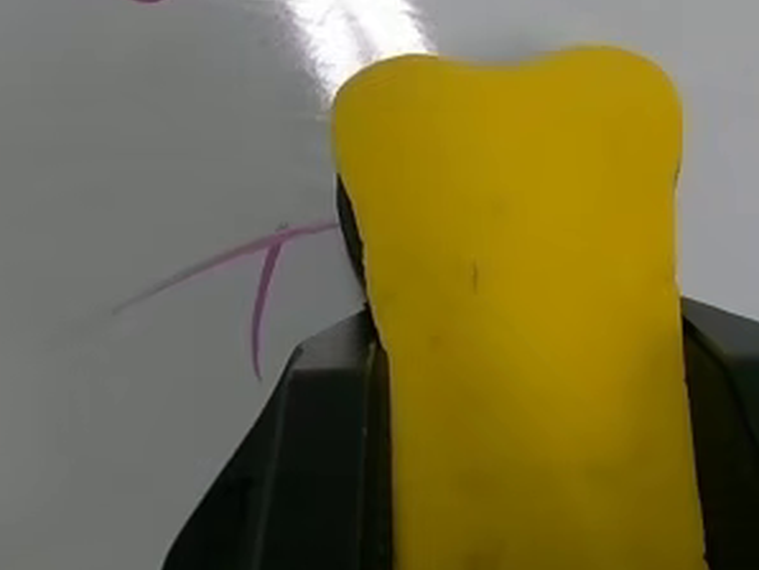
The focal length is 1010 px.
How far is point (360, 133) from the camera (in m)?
0.092
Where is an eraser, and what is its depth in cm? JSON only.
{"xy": [528, 410], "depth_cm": 8.0}
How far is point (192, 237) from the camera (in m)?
0.119
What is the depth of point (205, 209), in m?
0.120
